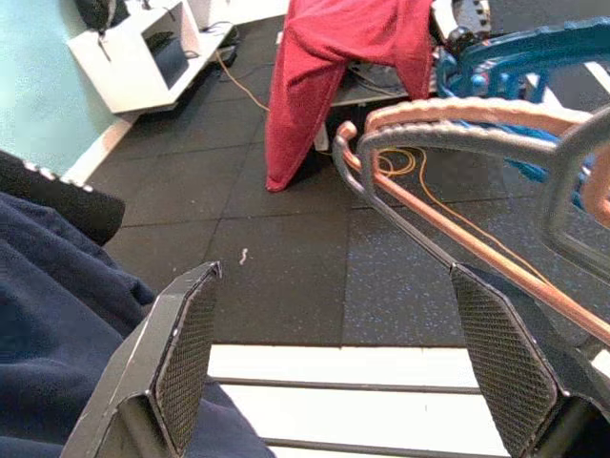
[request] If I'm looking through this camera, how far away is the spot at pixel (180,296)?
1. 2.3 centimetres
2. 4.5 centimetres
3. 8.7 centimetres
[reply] 3
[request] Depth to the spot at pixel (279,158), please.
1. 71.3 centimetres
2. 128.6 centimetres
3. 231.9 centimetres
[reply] 2
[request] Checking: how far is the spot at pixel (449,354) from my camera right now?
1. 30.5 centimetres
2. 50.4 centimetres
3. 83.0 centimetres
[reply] 3
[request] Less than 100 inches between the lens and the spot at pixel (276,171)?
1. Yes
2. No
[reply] 1
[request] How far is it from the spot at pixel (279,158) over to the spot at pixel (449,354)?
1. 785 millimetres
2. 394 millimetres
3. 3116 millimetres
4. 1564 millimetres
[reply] 1
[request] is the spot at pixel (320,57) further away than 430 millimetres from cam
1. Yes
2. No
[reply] 1
